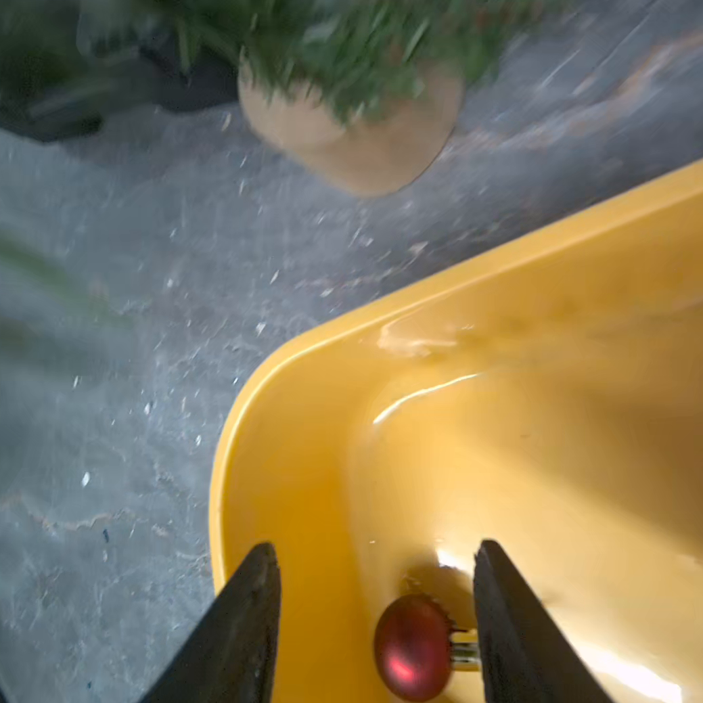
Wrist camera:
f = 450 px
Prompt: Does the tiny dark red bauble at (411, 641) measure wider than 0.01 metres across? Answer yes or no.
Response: yes

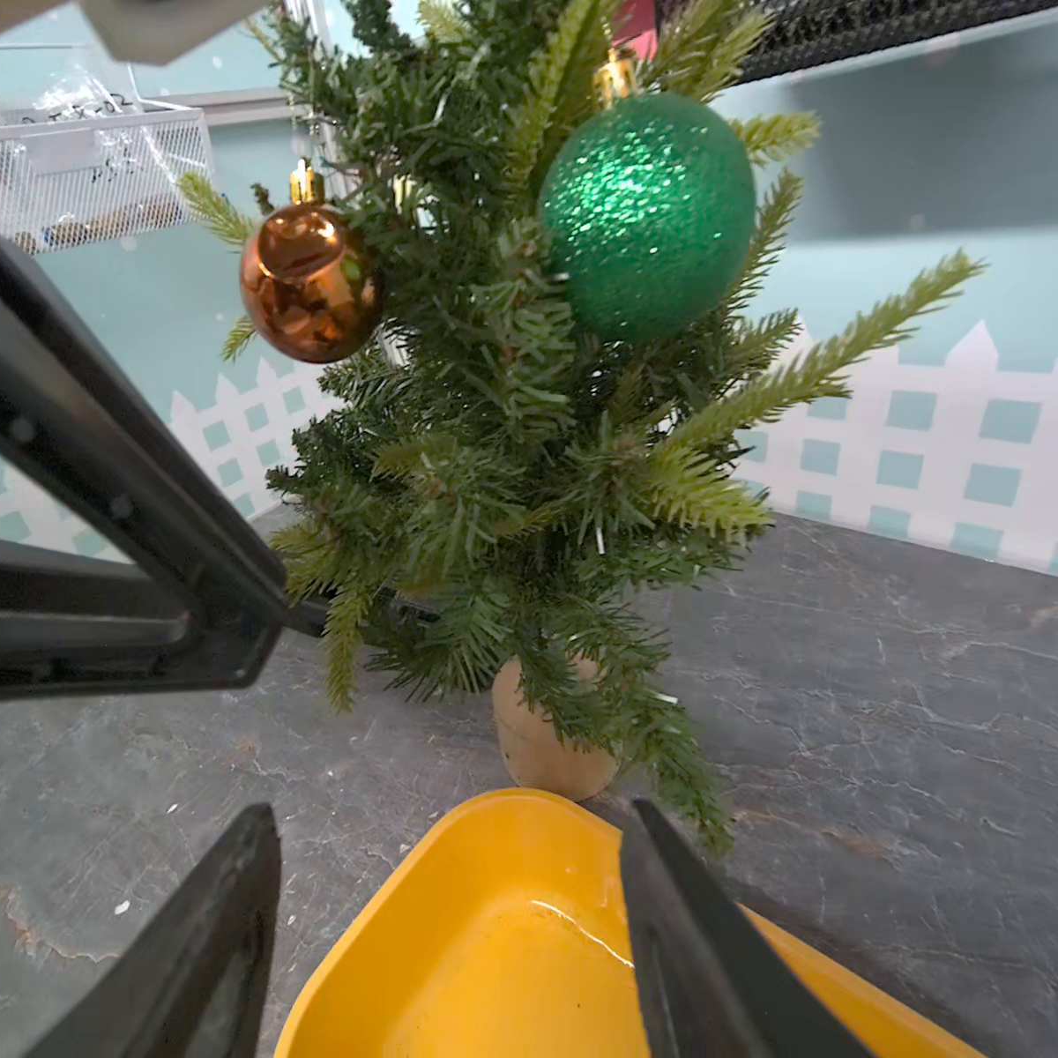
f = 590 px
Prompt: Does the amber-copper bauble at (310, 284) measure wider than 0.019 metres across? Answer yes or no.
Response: yes

